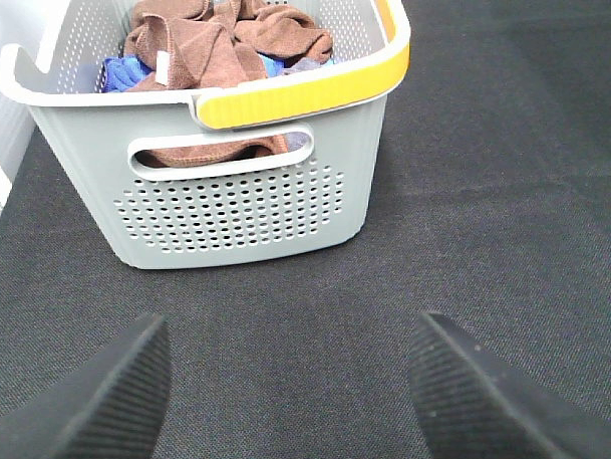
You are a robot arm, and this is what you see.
Prompt: Hey, is the hand aimed at the small white tag @ <160, 69> to within about 4.7 centimetres?
Response: No

Prompt: Tell me which way, left or right, the TCP should go for the towel @ <195, 49>. Answer in a sentence.
Response: Relative to my fingers, the towel @ <195, 49> is on my left.

Prompt: tool tip to the blue cloth @ <118, 73>, distance please
Answer in a sentence.
Response: From the end effector fingertips to the blue cloth @ <118, 73> it is 44.7 centimetres.

Prompt: Estimate the camera's range to the towel @ <195, 49>. Answer in a sentence.
Response: The towel @ <195, 49> appears at a camera distance of 47.9 centimetres.

Prompt: How far past the fingertips, in the pointing direction, is the small white tag @ <160, 69>? Answer in a sentence.
Response: The along-axis distance from the fingertips to the small white tag @ <160, 69> works out to 36.4 centimetres.

Prompt: Find how much the towel @ <195, 49> is above or below the end effector axis, per the wrist camera. Answer in a sentence.
Response: On the wrist cam picture, the towel @ <195, 49> is away from where the fingers aim, vertically, by 5.4 centimetres up.

